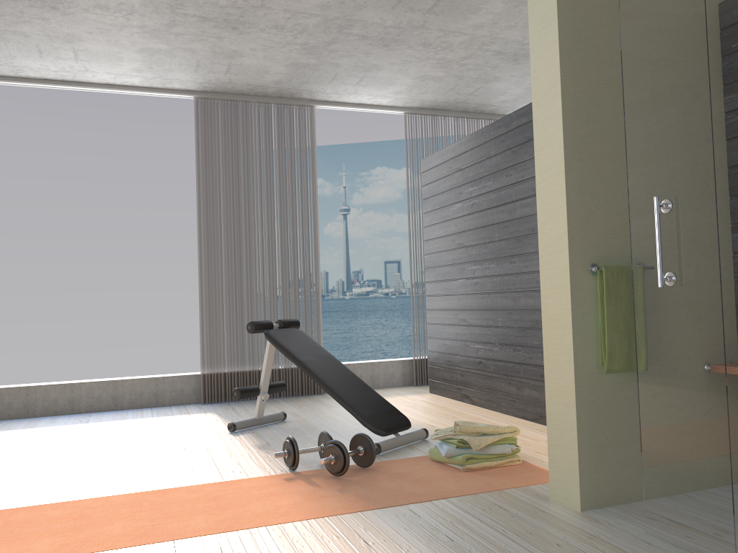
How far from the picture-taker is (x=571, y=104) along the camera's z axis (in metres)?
2.59

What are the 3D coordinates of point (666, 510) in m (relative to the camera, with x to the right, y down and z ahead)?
(0.99, 0.78, 2.13)

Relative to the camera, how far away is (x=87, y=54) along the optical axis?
476 centimetres

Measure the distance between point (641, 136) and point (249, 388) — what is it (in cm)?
307

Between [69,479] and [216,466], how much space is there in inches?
28.8

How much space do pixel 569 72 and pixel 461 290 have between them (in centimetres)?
279

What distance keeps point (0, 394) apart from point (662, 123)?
5.16 meters

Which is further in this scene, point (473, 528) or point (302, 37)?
point (302, 37)

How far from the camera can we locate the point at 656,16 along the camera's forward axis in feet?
6.99

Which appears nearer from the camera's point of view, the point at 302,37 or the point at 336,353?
the point at 302,37

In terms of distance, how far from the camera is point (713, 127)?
193 centimetres

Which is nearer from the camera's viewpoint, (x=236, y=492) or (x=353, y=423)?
(x=236, y=492)

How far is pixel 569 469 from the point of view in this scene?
8.42ft

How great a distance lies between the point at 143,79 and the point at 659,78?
4391mm

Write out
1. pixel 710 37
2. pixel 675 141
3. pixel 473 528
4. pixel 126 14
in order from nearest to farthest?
pixel 710 37, pixel 675 141, pixel 473 528, pixel 126 14

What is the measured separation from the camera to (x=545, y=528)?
92.3 inches

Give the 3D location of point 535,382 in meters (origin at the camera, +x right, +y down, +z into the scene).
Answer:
(1.12, 0.71, 4.28)

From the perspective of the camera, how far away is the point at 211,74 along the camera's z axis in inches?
207

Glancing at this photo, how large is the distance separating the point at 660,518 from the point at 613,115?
5.15 feet

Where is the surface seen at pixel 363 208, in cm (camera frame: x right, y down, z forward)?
(-30, -381, 3580)

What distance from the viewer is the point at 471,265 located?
16.6 ft

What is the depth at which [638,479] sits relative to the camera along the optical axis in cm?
261

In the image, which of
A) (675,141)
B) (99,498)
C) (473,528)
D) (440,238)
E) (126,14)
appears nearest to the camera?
(675,141)
